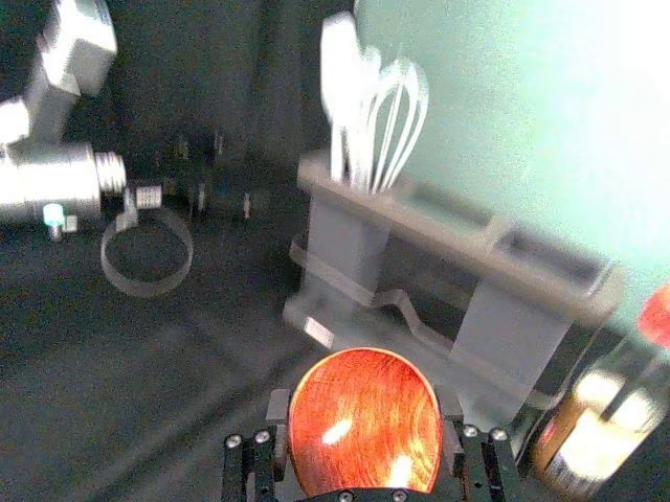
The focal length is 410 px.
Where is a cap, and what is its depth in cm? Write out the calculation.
Location: (654, 316)
Endpoints: (653, 293), (653, 343)
Apparent span = 343 - 293 = 50 px
Physical span ≈ 2.9 cm
Distance = focal length × physical span / apparent span = 410 × 2.9 / 50 = 23.8 cm
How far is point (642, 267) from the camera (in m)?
0.689
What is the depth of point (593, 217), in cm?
71.1
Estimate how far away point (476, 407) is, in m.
0.341
